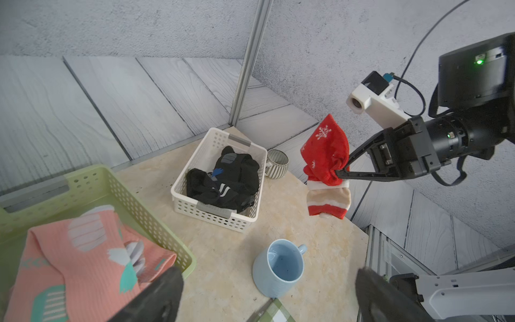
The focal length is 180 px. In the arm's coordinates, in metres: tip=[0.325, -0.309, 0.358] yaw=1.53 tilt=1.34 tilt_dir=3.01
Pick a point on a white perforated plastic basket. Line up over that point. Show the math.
White perforated plastic basket: at (214, 220)
Going straight down, the gripper lands: below the image
Error right in the image: about -0.011 m
Error up in the image: about 0.228 m
Image right, in the arm's axes = (cos(yaw), sin(yaw)) = (cos(1.53), sin(1.53)) = (0.041, 0.999)
Image up, in the arm's axes = (-sin(yaw), cos(yaw)) = (-0.999, 0.041)
Move = error right * image right + error up * image up = -0.011 * (0.041, 0.999) + 0.228 * (-0.999, 0.041) = (-0.228, -0.002) m
Goal = tip + move = (0.325, -0.309) + (-0.228, -0.002) = (0.097, -0.311) m
Distance to move = sqrt((-0.228)^2 + (-0.002)^2) = 0.228 m
Lined up already (within 0.02 m)? 0.228 >= 0.02, so no
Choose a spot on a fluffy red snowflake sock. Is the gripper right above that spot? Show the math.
Fluffy red snowflake sock: at (325, 150)
Going straight down, the gripper lands: below the image
Error right in the image: about 0.108 m
Error up in the image: about 0.183 m
Image right, in the arm's axes = (cos(yaw), sin(yaw)) = (cos(1.53), sin(1.53)) = (0.041, 0.999)
Image up, in the arm's axes = (-sin(yaw), cos(yaw)) = (-0.999, 0.041)
Move = error right * image right + error up * image up = 0.108 * (0.041, 0.999) + 0.183 * (-0.999, 0.041) = (-0.178, 0.115) m
Goal = tip + move = (0.325, -0.309) + (-0.178, 0.115) = (0.147, -0.194) m
Distance to move = sqrt((-0.178)^2 + 0.115^2) = 0.212 m
Lined up (within 0.02 m)? 0.212 >= 0.02, so no
